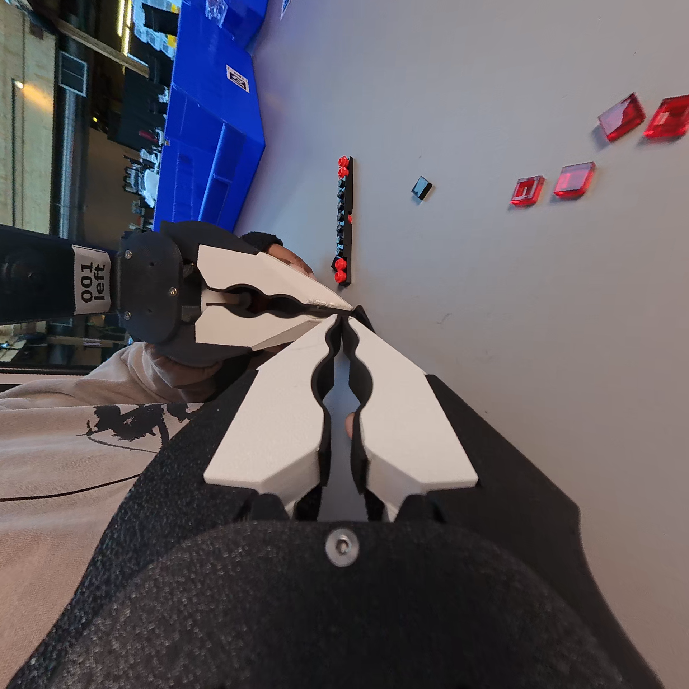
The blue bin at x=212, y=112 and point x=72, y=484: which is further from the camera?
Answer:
blue bin at x=212, y=112
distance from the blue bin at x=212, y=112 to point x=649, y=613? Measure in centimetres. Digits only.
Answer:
44.5
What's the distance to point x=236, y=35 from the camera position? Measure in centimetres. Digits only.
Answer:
46.6
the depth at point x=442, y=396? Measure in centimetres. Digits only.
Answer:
8.6
